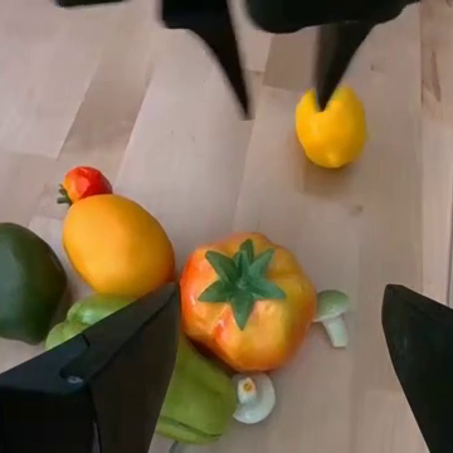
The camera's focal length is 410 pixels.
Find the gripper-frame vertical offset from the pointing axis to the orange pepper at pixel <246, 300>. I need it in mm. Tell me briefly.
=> Go 52 millimetres down.
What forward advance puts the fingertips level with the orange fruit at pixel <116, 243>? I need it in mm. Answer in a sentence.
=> The fingertips would draw level with the orange fruit at pixel <116, 243> after a forward move of 117 millimetres.
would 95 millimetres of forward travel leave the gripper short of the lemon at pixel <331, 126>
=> Yes.
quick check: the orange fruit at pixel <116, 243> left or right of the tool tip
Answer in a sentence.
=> To line up with the orange fruit at pixel <116, 243>, the gripper must shift left.
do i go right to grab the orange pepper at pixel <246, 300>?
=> No.
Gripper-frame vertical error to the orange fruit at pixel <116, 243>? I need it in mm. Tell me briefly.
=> The gripper should go 30 millimetres down.
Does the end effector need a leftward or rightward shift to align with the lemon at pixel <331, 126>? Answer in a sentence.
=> Compared with the jaws, the lemon at pixel <331, 126> is off to the right.
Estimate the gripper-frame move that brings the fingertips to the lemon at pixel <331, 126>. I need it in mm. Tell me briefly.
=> Shift 47 millimetres right, 26 millimetres up and 198 millimetres forward.
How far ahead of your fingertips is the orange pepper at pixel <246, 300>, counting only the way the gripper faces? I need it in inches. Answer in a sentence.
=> The forward distance from the fingertips along the tool axis to the orange pepper at pixel <246, 300> is 3.6 inches.
